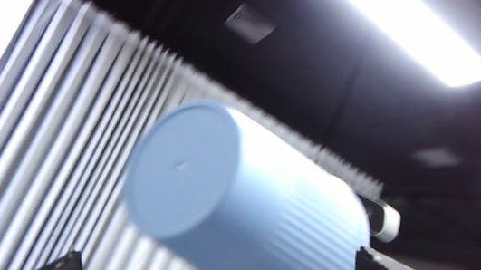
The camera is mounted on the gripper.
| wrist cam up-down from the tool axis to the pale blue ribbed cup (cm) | 1.2 up |
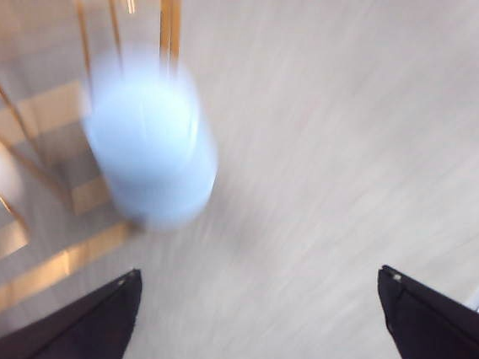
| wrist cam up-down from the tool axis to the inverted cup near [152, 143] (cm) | 3.2 up |
